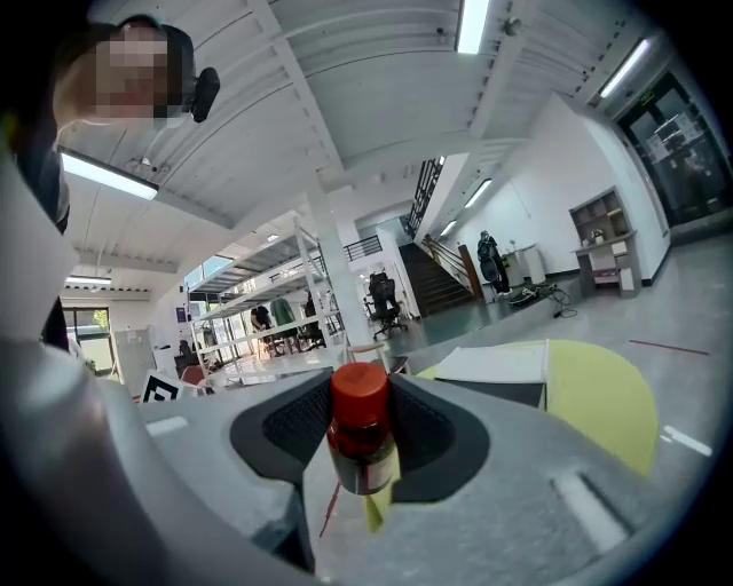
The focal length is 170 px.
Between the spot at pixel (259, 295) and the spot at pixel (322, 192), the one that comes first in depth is the spot at pixel (259, 295).
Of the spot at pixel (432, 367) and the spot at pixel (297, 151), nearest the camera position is the spot at pixel (432, 367).
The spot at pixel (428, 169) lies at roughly 12.7 feet from the camera.
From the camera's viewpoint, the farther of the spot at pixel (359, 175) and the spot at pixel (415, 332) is the spot at pixel (415, 332).
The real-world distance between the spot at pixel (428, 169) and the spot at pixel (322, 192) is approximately 11.2 feet.
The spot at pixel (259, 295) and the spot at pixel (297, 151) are 5.7 feet apart.
